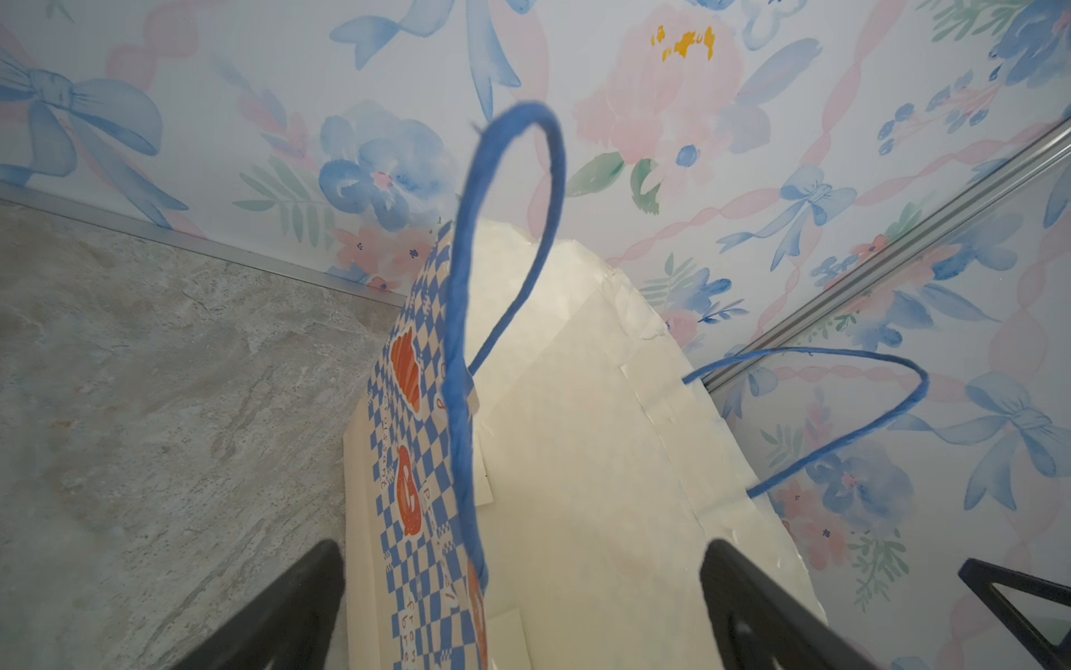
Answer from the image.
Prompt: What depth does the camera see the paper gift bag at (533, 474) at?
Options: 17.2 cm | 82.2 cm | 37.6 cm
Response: 37.6 cm

